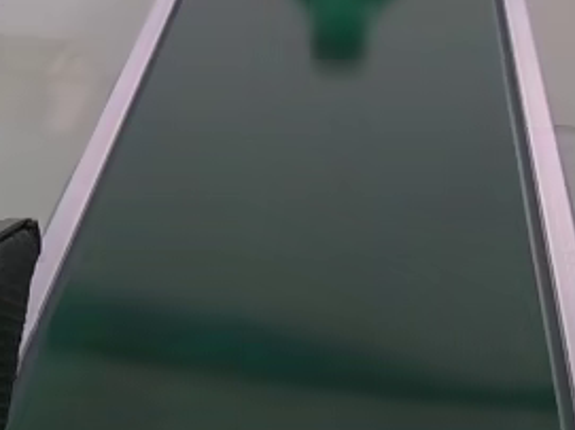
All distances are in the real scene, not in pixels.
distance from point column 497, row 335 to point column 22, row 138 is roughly 19.7 centimetres
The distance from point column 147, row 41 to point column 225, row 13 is 2.0 centimetres.
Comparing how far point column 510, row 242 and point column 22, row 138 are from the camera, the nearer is point column 510, row 242.
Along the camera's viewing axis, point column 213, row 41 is 18.4 centimetres out.
